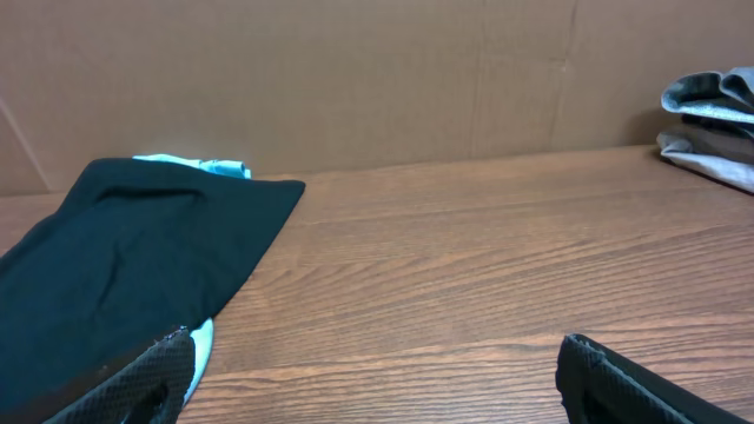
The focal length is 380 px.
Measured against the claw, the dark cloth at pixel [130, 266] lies left.
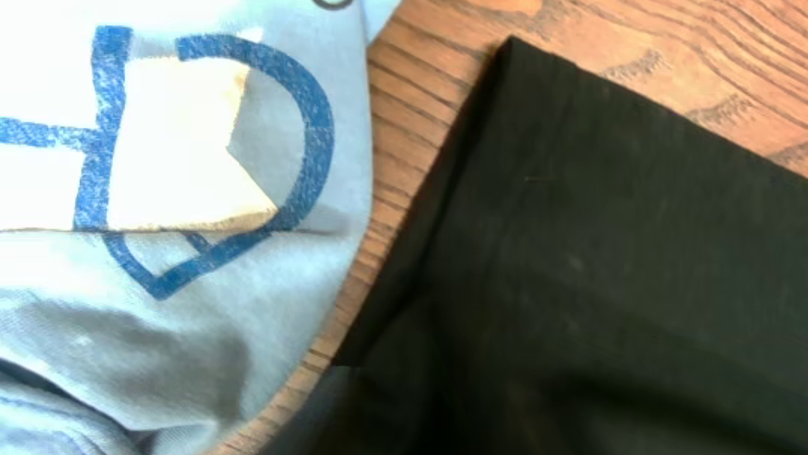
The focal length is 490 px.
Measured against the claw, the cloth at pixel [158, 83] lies left.
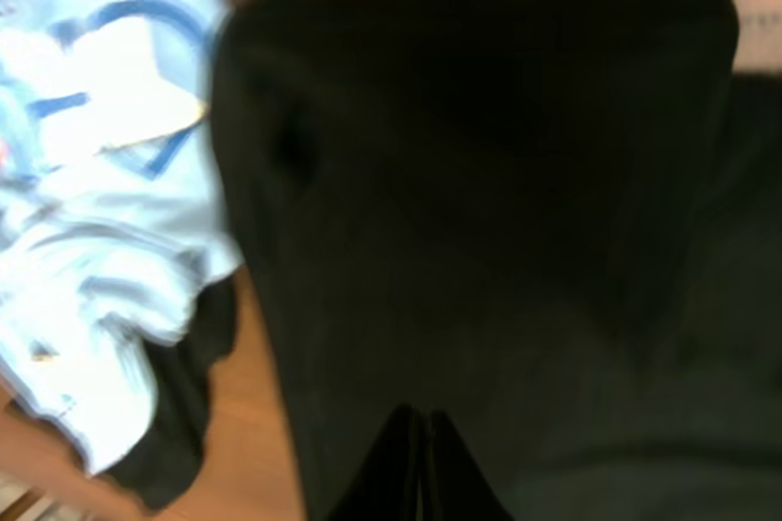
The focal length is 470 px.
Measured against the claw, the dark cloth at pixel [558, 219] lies right.
